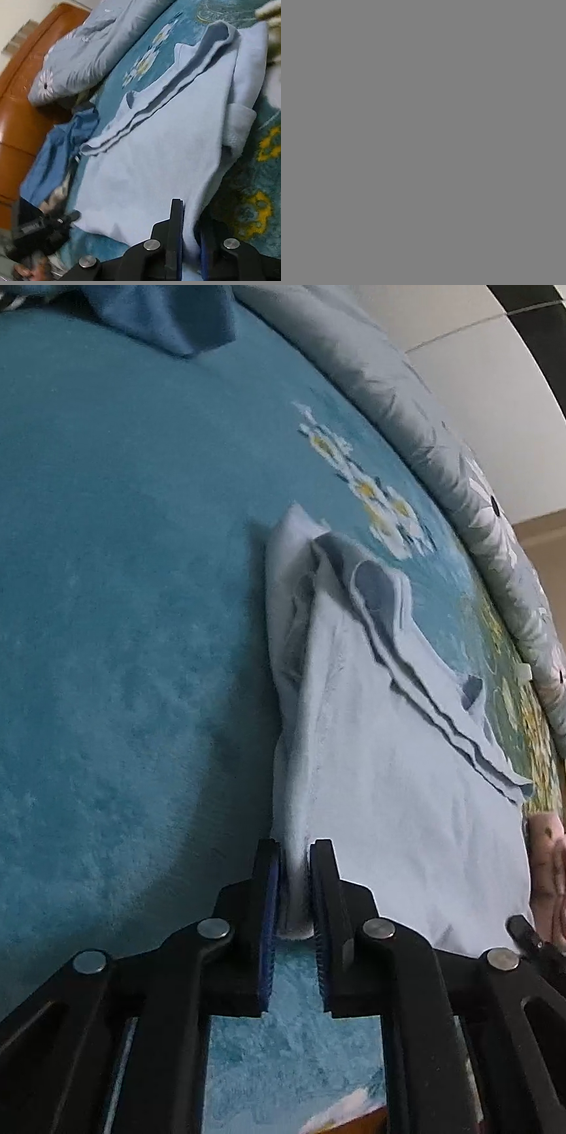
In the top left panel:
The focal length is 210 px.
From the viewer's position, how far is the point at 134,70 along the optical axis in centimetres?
50.4

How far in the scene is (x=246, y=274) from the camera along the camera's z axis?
0.171 ft

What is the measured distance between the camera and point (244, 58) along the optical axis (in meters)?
0.132

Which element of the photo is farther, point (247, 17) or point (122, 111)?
point (122, 111)

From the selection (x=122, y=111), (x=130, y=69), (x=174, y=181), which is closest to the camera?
(x=174, y=181)

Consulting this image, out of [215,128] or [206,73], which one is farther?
[206,73]

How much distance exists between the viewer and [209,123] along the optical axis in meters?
0.138

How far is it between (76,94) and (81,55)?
0.204m

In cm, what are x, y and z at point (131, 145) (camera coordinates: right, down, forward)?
(-1.2, 0.6, 25.9)

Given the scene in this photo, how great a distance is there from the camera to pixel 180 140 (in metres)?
0.169

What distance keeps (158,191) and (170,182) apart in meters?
0.019

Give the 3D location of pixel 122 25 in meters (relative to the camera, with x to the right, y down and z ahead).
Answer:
(-0.092, -0.441, 0.699)

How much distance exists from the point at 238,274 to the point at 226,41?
0.182 metres

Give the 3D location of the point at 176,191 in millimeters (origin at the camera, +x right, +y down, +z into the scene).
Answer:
(27, 40, 156)

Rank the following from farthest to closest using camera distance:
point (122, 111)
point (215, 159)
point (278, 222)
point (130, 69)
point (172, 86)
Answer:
point (130, 69) > point (122, 111) > point (172, 86) > point (215, 159) > point (278, 222)

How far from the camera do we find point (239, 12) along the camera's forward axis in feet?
0.645

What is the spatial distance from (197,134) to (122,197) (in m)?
0.136

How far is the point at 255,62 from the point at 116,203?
219mm

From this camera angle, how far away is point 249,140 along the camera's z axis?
0.128 m

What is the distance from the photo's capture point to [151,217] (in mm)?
175

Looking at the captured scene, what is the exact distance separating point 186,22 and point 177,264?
386mm

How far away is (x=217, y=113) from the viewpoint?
132mm

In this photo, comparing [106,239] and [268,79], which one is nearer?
[268,79]
